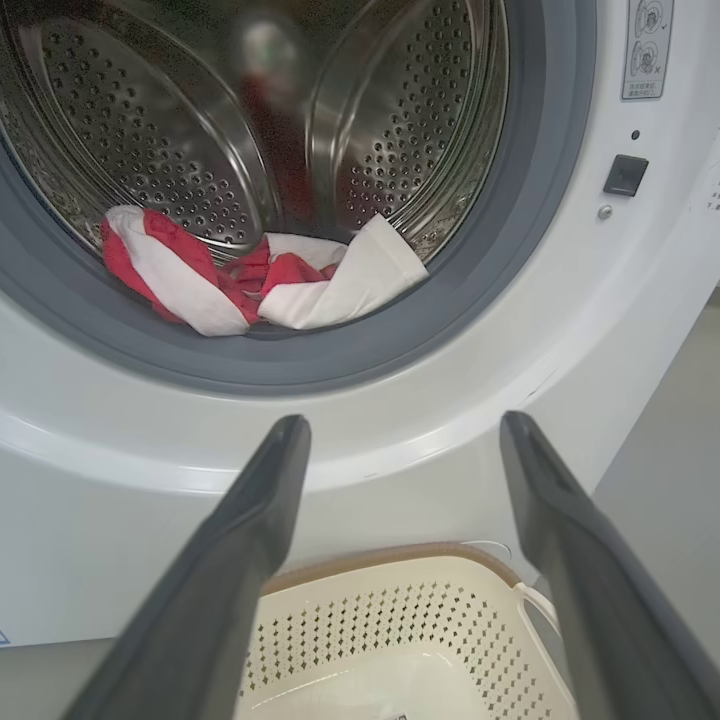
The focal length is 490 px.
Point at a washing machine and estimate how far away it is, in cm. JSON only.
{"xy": [23, 426], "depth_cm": 29.3}
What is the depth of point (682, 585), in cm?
63.1
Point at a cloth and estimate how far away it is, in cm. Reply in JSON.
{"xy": [307, 283], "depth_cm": 35.4}
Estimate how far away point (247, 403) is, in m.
0.330
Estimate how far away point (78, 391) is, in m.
0.294
